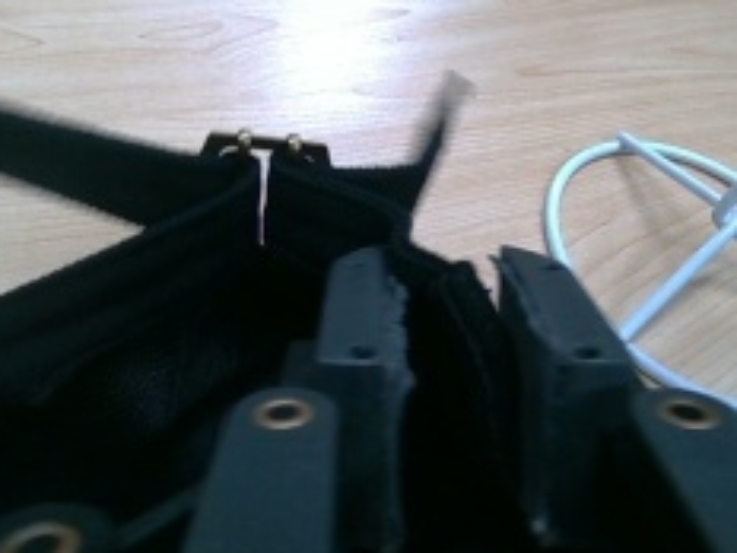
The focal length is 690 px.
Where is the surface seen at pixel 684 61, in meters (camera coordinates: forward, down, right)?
(0.379, -0.120, 0.176)

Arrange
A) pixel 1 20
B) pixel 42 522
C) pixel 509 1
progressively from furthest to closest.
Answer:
1. pixel 509 1
2. pixel 1 20
3. pixel 42 522

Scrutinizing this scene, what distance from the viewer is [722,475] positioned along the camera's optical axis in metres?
0.06

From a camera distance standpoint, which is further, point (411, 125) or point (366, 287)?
point (411, 125)

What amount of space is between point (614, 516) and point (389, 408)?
27 mm

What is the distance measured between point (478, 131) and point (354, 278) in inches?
8.61

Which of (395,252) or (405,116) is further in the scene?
(405,116)

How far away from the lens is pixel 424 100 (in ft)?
1.00

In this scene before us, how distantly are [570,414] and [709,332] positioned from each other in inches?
8.53

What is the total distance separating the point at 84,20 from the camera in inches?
11.00

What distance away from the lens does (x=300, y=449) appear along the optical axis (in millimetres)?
65

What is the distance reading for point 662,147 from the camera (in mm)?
320

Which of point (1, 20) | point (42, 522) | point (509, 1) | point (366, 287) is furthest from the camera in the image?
point (509, 1)

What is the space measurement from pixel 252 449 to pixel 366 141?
0.23m

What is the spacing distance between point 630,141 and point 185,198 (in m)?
0.24

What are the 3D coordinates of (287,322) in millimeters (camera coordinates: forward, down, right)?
(134, 9, -16)

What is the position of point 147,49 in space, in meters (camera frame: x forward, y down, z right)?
(0.279, -0.092, -0.090)

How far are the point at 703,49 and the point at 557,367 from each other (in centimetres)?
38.7

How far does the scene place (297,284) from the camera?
5.11 inches

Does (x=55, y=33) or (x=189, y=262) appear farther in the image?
(x=55, y=33)

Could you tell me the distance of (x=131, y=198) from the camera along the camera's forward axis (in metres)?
0.12

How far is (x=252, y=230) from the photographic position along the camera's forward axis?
0.12 metres

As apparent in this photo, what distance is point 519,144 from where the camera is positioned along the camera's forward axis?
0.30 metres
